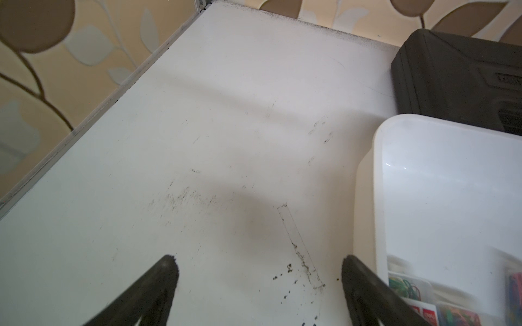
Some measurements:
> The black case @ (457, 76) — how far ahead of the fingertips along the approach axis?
approximately 19.3 cm
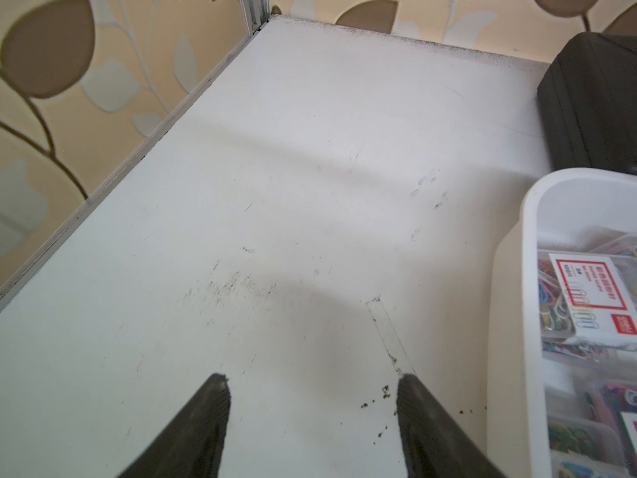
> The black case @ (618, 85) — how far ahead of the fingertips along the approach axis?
approximately 19.9 cm
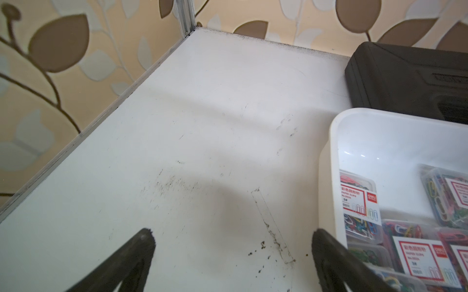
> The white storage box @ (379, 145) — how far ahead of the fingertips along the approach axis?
approximately 13.6 cm
